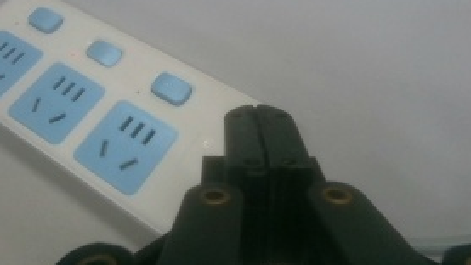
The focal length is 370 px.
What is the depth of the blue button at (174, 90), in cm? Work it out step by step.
Actual size ≈ 1.8 cm
Edge pixels: (154, 80), (188, 97)
Size in the image = √((188 - 154)² + (97 - 80)²) = 38 px
Depth = focal length × actual size / size in the image = 370 × 1.8 / 38 = 17.5 cm
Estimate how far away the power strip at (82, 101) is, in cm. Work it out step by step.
Actual size ≈ 6.9 cm
Edge pixels: (46, 155), (128, 36)
Size in the image = √((128 - 46)² + (155 - 36)²) = 145 px
Depth = focal length × actual size / size in the image = 370 × 6.9 / 145 = 17.6 cm
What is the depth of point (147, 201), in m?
0.147
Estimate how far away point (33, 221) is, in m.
0.175
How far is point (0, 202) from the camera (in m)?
0.180
